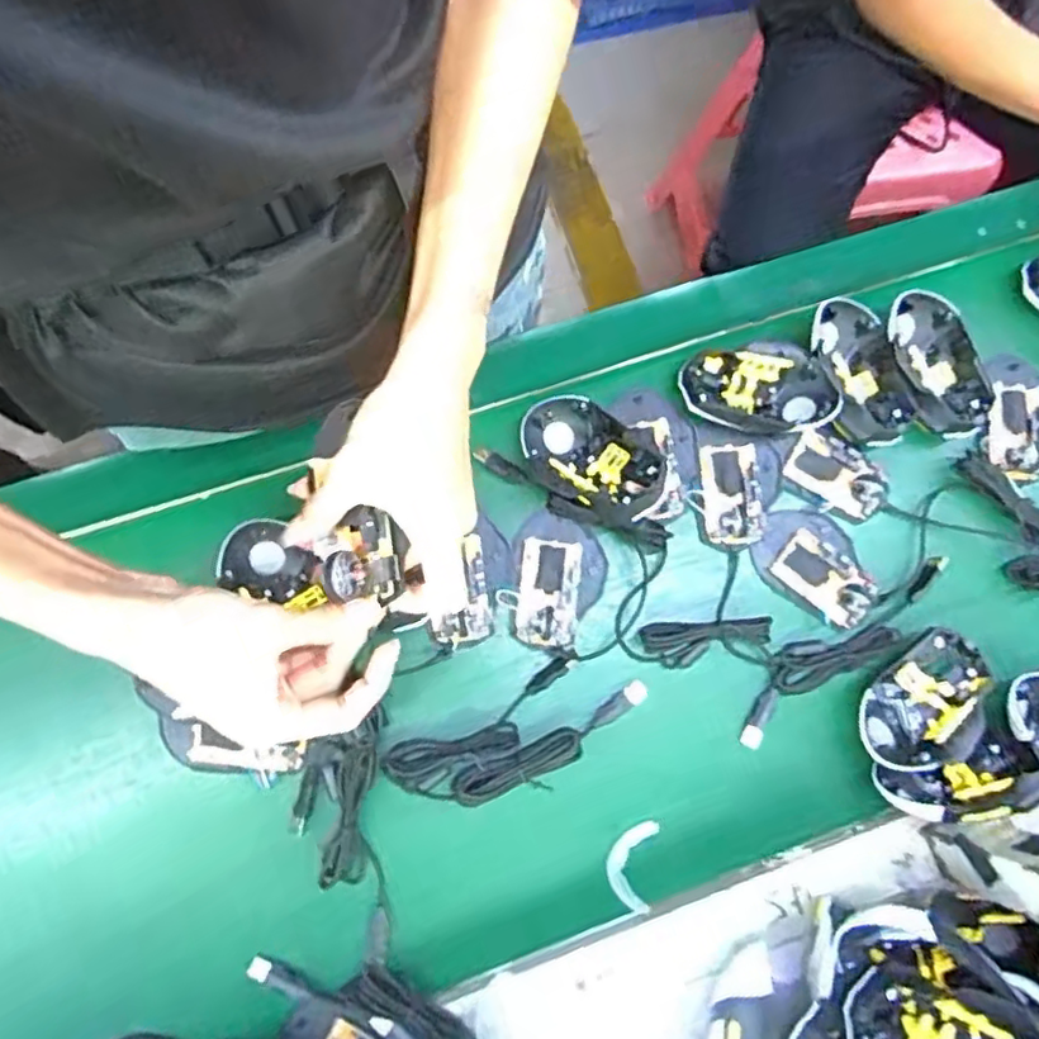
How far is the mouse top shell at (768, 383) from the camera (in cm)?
61.0
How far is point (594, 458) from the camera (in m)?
0.558
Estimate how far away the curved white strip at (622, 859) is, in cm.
55.1
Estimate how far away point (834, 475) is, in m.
0.598
